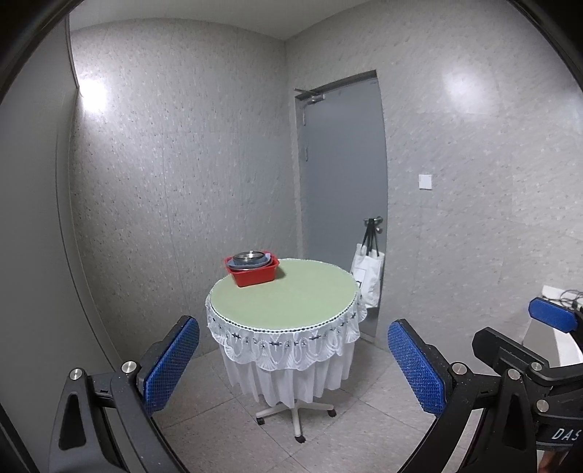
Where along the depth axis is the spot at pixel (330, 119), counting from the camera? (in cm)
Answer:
Roughly 163 centimetres.
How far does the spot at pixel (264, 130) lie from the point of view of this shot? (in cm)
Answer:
Roughly 174 centimetres.
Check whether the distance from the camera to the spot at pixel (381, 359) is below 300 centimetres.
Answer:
Yep.
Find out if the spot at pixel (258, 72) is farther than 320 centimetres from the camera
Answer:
Nope.
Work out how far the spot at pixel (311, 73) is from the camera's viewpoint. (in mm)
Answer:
Roughly 1514 millimetres.
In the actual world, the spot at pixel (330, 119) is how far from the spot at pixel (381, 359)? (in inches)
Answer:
Roughly 78 inches.
